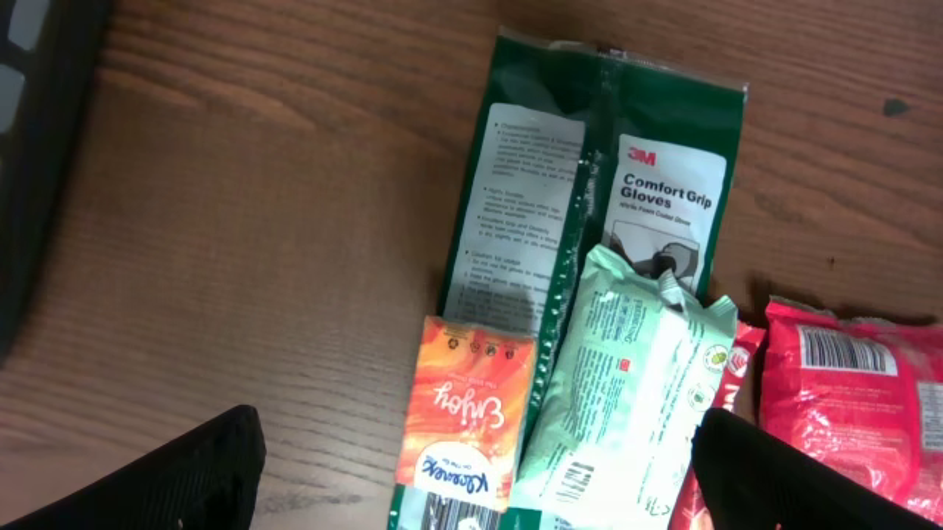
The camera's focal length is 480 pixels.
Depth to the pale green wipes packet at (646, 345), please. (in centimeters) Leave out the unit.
21.5

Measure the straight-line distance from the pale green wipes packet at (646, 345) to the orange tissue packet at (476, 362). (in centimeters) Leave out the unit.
7.7

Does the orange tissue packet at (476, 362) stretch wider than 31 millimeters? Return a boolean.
True

